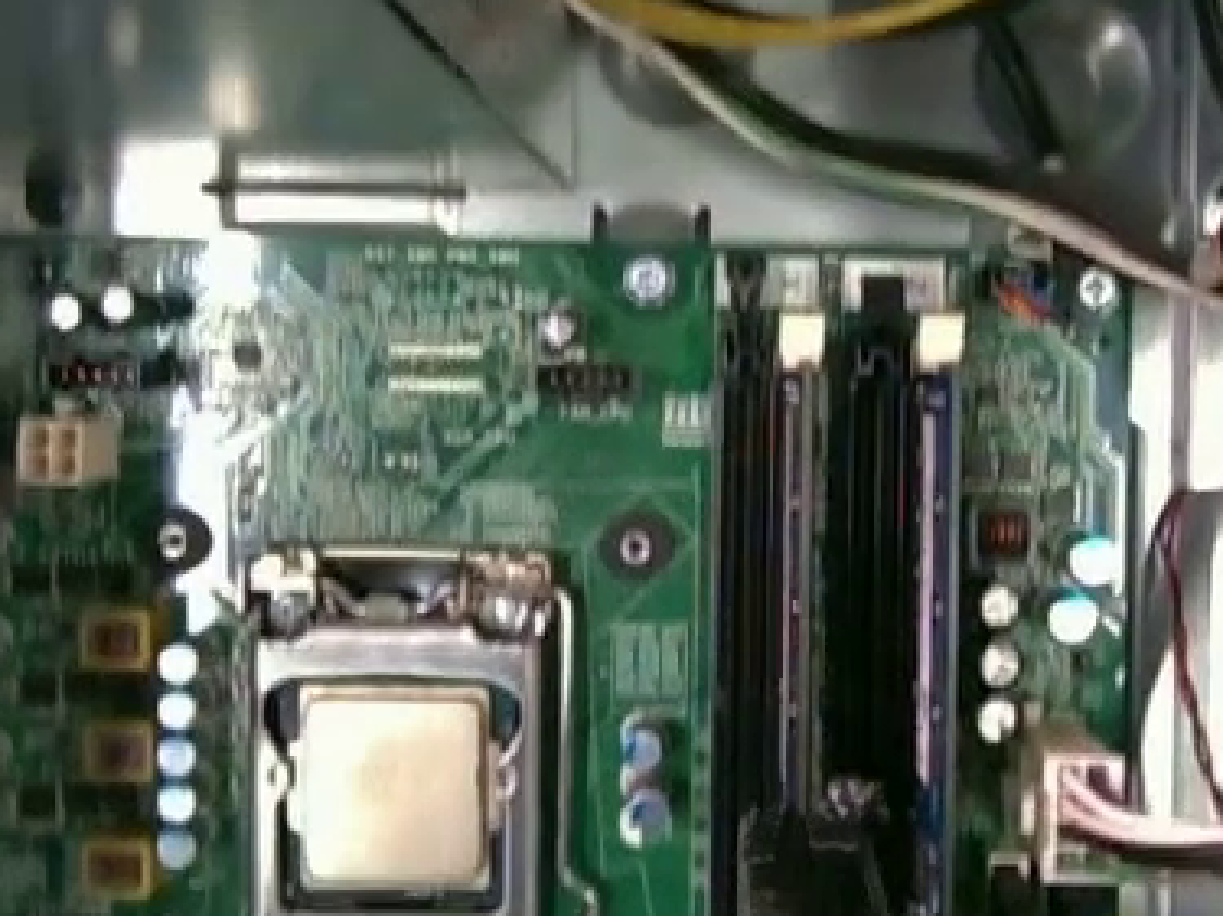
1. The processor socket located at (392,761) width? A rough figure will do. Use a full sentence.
The span of the processor socket located at (392,761) from edge to edge is 0.03m.
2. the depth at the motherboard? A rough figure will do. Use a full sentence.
In this image, the depth of the motherboard is roughly 0.21m.
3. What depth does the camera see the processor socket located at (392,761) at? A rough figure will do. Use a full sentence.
The camera is separated from the processor socket located at (392,761) by 0.20m.
